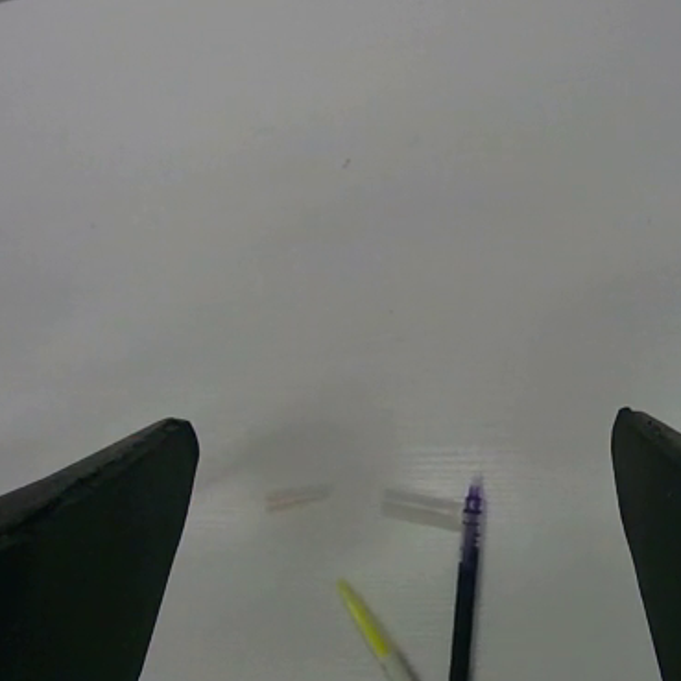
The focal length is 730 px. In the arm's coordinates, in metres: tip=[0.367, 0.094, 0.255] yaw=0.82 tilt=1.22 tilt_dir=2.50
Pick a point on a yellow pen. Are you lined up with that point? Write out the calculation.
Yellow pen: at (390, 654)
Spot straight below the gripper: (556, 521)
Offset right in the picture ≈ -0.086 m
Offset up in the picture ≈ -0.061 m
Picture right, in the arm's axes = (cos(yaw), sin(yaw)) = (cos(0.82), sin(0.82)) = (0.682, 0.731)
Picture up, in the arm's axes = (-sin(yaw), cos(yaw)) = (-0.731, 0.682)
Move = offset right × picture right + offset up × picture up = -0.086 × (0.682, 0.731) + (-0.061) × (-0.731, 0.682) = (-0.014, -0.104) m
Target = tip + move = (0.367, 0.094) + (-0.014, -0.104) = (0.353, -0.010) m
Length of the move = √((-0.014)² + (-0.104)²) = 0.105 m
Lined up (within 0.02 m)? 0.105 ≥ 0.02, so no
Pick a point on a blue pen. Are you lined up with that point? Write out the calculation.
Blue pen: at (462, 611)
Spot straight below the gripper: (556, 521)
Offset right in the picture ≈ -0.048 m
Offset up in the picture ≈ -0.041 m
Picture right, in the arm's axes = (cos(yaw), sin(yaw)) = (cos(0.82), sin(0.82)) = (0.682, 0.731)
Picture up, in the arm's axes = (-sin(yaw), cos(yaw)) = (-0.731, 0.682)
Move = offset right × picture right + offset up × picture up = -0.048 × (0.682, 0.731) + (-0.041) × (-0.731, 0.682) = (-0.003, -0.063) m
Target = tip + move = (0.367, 0.094) + (-0.003, -0.063) = (0.364, 0.031) m
Length of the move = √((-0.003)² + (-0.063)²) = 0.063 m
Lined up (within 0.02 m)? 0.063 ≥ 0.02, so no
